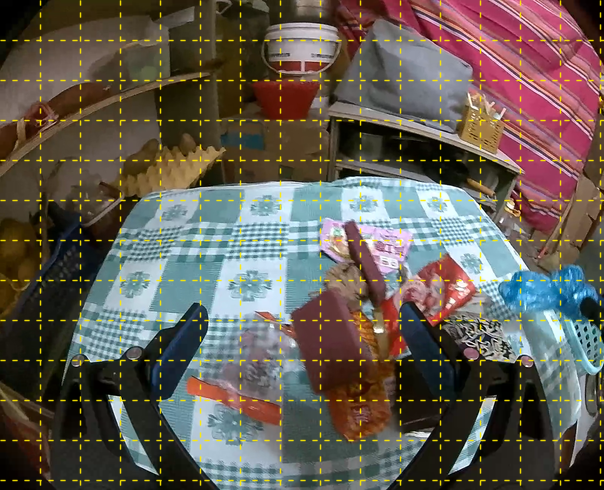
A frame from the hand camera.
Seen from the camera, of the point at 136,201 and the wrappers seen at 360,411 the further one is the point at 136,201.
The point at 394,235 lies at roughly 29.7 cm from the camera.
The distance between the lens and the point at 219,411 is 15.1 cm.
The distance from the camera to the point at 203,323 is 9.8 cm.
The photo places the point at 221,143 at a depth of 68.8 cm.
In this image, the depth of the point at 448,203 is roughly 39.9 cm.
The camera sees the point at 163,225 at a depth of 32.4 cm.
